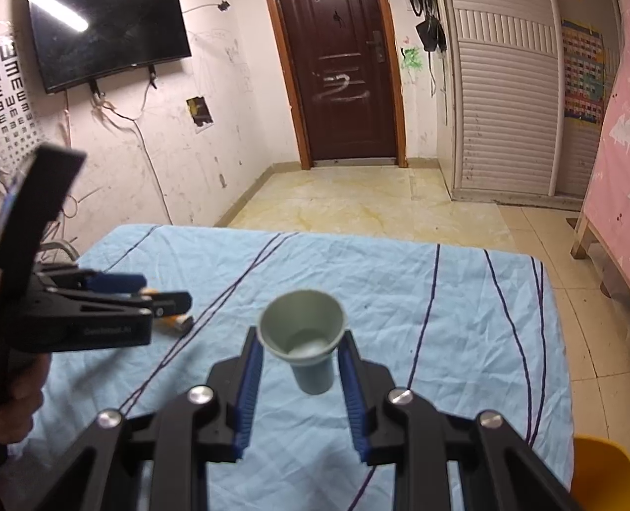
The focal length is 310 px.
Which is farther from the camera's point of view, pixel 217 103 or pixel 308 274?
pixel 217 103

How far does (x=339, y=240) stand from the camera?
29.6 cm

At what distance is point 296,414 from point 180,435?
11.9 centimetres

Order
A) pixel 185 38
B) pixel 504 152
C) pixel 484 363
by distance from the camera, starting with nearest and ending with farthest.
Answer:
pixel 484 363, pixel 185 38, pixel 504 152

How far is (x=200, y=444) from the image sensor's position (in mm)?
61

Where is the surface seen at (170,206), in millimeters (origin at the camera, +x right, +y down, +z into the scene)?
(-750, -262, 1449)

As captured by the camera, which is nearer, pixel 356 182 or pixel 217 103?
pixel 217 103

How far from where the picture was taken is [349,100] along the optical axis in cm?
221.4

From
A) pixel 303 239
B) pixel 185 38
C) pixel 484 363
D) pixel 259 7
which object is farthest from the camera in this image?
pixel 259 7

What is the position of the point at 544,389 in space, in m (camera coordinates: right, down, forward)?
(0.145, 0.081, 0.137)

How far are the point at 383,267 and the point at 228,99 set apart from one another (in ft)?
6.925

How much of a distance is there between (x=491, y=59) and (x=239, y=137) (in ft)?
5.921

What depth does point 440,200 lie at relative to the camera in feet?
6.143

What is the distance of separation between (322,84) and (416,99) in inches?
29.71

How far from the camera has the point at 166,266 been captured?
312mm

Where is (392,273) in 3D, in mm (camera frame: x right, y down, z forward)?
(64, 15, 246)

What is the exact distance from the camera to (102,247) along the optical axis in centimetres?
38.2

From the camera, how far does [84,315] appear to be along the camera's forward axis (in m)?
0.115

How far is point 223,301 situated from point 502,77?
1.876 metres

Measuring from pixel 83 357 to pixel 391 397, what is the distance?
27.7 cm

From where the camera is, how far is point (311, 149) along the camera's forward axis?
100.04 inches

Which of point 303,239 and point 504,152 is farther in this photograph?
point 504,152

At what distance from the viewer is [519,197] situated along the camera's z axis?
1662 millimetres
